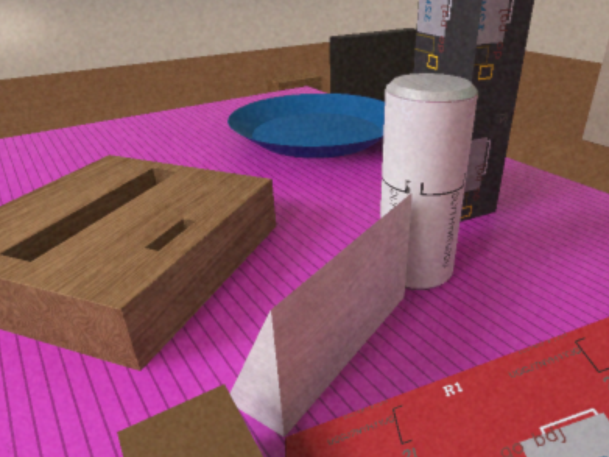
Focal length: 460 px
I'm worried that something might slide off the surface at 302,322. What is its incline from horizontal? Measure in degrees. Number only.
90
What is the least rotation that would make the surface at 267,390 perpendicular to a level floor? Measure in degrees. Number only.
0
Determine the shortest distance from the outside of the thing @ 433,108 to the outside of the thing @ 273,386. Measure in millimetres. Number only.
4
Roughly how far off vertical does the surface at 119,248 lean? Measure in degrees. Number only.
90
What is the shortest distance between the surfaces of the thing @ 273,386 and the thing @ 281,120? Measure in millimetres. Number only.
197
